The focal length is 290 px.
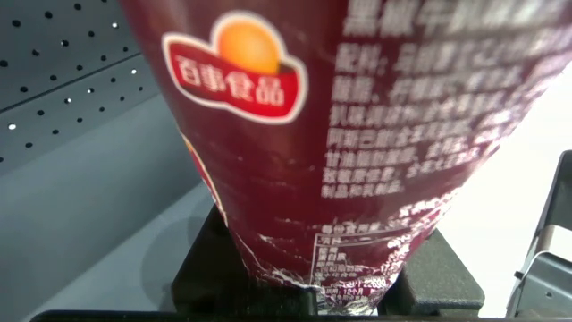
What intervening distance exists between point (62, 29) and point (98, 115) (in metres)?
0.090

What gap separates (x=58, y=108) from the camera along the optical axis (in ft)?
0.945

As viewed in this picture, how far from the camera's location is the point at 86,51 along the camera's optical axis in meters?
0.285

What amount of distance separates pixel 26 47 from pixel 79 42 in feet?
0.137

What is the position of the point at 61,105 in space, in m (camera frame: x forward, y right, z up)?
(0.288, -0.223, 0.059)

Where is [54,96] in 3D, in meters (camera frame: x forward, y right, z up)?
(0.281, -0.224, 0.067)

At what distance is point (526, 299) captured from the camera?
0.365 meters

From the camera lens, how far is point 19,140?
0.274 m

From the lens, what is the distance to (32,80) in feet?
0.860

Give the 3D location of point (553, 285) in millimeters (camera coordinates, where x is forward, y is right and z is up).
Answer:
(357, 330, -149)

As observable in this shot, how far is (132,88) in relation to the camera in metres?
0.338

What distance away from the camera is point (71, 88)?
0.945 ft

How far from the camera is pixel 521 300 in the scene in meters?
0.367

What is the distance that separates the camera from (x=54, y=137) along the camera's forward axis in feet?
0.969
